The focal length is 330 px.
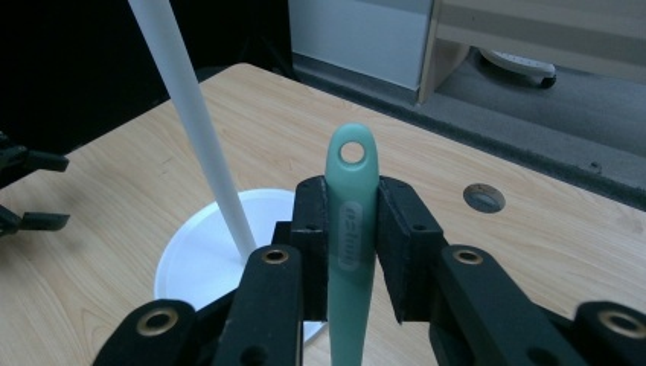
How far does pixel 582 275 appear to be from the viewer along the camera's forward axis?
335 mm

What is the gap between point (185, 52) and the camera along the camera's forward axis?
0.185 meters

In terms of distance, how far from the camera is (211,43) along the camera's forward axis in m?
1.669

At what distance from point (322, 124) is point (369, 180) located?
449 mm

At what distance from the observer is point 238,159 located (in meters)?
0.491

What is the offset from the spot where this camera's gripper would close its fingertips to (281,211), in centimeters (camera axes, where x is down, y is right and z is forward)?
(2.8, -5.9, 28.9)

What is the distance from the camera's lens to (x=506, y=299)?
0.185 feet

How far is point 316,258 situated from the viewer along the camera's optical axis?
0.251 feet

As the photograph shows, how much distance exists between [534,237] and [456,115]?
52.02 inches

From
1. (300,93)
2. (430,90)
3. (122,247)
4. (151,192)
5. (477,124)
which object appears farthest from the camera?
(430,90)

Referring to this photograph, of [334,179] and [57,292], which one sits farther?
[57,292]

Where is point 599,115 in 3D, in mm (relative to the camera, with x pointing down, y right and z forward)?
(-310, 1272, 1508)

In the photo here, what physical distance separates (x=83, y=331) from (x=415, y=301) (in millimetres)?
375

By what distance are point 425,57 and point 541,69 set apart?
640 millimetres

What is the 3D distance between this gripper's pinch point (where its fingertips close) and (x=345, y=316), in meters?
0.055

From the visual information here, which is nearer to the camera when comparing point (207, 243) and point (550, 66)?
point (207, 243)

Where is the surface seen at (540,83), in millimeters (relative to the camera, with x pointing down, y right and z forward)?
(-517, 1131, 1707)

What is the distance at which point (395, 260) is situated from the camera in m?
0.084

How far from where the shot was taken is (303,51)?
5.990 ft

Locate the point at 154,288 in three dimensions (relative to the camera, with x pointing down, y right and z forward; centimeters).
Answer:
(11.0, -17.3, 34.0)

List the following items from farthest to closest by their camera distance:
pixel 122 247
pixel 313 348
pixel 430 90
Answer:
1. pixel 430 90
2. pixel 122 247
3. pixel 313 348

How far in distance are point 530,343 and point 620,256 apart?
0.417 meters

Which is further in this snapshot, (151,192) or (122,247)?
(151,192)

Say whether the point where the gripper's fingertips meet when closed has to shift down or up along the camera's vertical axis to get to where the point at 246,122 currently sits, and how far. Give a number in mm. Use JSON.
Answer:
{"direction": "up", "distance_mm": 106}

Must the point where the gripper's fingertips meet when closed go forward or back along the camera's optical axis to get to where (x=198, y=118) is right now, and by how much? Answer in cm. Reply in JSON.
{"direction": "forward", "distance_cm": 10.4}

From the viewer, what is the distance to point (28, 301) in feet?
1.150

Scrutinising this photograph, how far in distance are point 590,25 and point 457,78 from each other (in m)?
0.745
